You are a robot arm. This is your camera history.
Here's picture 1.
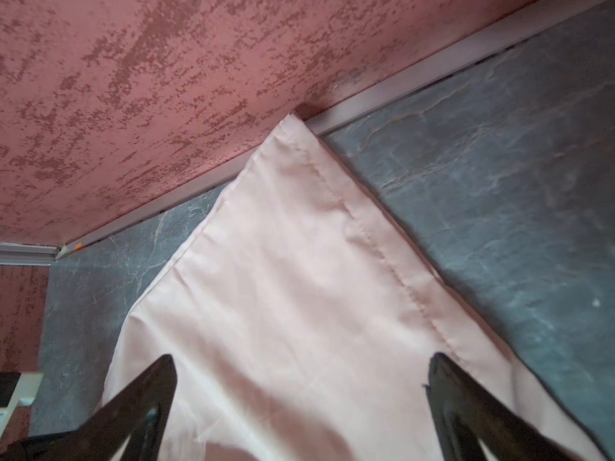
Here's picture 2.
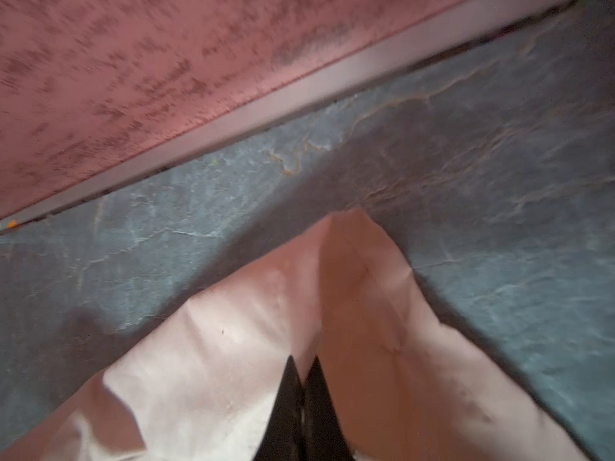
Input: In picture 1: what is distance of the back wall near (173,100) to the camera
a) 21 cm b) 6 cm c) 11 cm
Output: a) 21 cm
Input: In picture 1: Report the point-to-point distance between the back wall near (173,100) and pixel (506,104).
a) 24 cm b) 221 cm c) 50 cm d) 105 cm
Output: a) 24 cm
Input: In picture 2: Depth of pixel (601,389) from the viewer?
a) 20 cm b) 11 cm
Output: b) 11 cm
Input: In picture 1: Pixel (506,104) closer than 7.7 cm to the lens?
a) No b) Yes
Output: a) No
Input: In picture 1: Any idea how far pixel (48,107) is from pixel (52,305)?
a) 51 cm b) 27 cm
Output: a) 51 cm
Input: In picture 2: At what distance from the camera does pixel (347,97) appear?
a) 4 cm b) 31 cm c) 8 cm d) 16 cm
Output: d) 16 cm
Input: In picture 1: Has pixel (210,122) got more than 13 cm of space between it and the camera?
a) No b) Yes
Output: b) Yes
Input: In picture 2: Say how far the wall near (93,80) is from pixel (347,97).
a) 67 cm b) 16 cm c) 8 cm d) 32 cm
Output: b) 16 cm
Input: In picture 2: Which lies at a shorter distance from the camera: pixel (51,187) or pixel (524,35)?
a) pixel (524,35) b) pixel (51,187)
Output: a) pixel (524,35)
